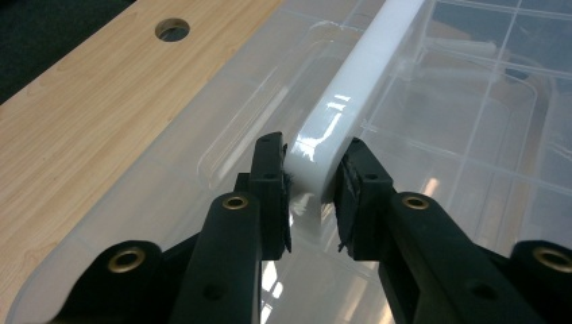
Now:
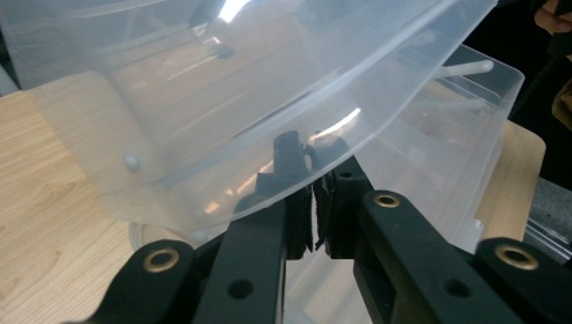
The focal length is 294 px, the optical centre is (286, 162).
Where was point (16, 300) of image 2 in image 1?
out of view
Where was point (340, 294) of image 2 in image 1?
[349, 305]
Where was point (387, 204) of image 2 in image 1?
on the gripper
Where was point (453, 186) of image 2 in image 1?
[454, 156]
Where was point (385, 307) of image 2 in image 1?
on the gripper
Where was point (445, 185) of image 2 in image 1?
[445, 157]
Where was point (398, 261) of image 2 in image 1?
on the gripper
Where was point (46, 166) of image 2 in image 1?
[19, 230]
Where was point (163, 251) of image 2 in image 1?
on the gripper
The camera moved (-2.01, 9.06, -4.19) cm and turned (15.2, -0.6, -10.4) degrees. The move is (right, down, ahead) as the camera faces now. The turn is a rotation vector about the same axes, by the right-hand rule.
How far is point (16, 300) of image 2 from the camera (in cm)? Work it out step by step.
Same point in image 1: out of view, so can't triangulate
Depth ≈ 24.0 cm
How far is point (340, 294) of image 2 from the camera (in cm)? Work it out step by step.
Same point in image 1: (349, 305)
Lens distortion: small
Without the rotation = (349, 305) rotated by (-15.2, 0.6, 10.4) degrees = (325, 431)
Disparity in y = 431 - 294 = 137 px
Pixels from centre = 431 - 162 = 269 px
Depth = (focal length · move down - pixels from centre · move ahead) / disparity = (294 · 9.06 - 269 · (-4.19)) / 137 = (2663.64 - (-1127.11)) / 137 = 3790.75 / 137 = 27.7 cm
